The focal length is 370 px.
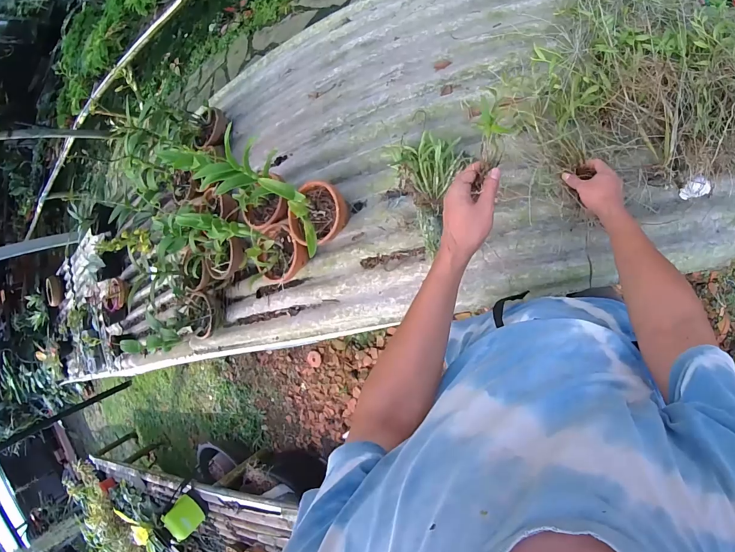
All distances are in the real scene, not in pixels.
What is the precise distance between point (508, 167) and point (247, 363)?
1712 millimetres

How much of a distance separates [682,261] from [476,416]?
0.656 m

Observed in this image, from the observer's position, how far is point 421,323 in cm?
43.5

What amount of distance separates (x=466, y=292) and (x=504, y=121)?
391 mm

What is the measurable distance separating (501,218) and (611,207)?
0.309 meters

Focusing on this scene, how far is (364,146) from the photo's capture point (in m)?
0.888

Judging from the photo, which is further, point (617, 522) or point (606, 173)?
point (606, 173)

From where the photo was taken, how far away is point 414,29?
0.784 m

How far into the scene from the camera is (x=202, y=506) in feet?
4.789

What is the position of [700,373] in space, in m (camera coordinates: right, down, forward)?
(0.281, 0.081, 0.213)

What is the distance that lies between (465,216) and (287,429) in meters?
1.785

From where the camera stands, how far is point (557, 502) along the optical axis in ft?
0.521

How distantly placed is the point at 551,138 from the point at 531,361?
0.482 meters

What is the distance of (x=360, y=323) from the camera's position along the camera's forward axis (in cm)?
94.8

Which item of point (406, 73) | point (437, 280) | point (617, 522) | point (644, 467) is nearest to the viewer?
point (617, 522)

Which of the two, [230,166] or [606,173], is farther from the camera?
[230,166]

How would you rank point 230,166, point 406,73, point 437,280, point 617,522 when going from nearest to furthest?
1. point 617,522
2. point 437,280
3. point 230,166
4. point 406,73

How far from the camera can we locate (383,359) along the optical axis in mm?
428

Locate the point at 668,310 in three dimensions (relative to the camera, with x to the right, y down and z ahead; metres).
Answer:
(0.312, 0.032, 0.292)

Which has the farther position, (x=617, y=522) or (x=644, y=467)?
(x=644, y=467)

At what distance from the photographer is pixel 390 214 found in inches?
34.13

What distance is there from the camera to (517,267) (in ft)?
2.449

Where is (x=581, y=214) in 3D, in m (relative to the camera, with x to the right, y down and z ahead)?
(0.406, -0.127, 0.622)
